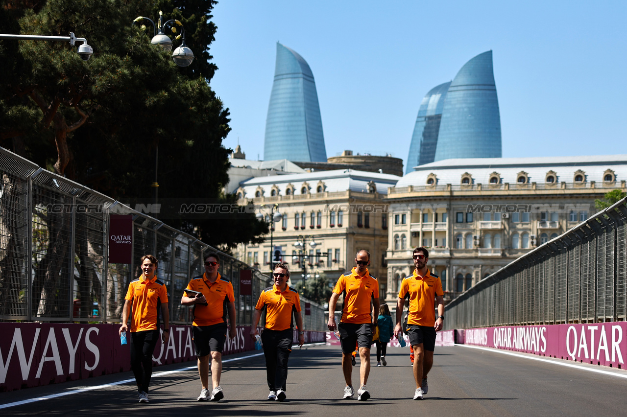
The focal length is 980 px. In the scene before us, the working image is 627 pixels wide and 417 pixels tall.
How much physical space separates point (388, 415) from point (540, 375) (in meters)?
7.65

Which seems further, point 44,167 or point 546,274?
point 44,167

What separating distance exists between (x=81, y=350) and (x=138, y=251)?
4109 millimetres

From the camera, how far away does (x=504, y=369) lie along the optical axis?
63.2ft

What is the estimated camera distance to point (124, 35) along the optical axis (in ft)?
96.1

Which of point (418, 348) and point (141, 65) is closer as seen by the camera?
point (418, 348)

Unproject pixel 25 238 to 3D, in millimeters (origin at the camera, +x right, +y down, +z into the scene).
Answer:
(-3910, 409, 13344)

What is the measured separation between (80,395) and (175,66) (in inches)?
776

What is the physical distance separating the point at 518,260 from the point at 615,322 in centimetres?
1606

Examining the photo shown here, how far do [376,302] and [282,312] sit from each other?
3.80ft

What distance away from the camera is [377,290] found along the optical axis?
40.7 ft

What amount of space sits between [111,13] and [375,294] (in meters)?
18.7

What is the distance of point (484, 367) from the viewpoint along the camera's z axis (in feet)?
67.4

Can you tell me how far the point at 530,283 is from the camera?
32.1 m

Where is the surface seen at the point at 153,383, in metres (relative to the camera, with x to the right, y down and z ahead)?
(-2.37, 2.60, 14.55)

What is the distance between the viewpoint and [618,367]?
18625 mm

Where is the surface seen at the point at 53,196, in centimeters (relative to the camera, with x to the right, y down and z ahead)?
(-384, -18, 1452)

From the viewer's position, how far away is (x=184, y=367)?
1920 cm

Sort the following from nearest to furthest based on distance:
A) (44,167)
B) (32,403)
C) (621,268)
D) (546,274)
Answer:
(32,403) < (621,268) < (546,274) < (44,167)

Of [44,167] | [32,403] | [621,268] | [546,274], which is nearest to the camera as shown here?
[32,403]

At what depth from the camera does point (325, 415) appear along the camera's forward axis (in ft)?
32.4

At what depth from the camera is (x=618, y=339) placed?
18.4 metres

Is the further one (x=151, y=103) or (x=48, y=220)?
(x=151, y=103)
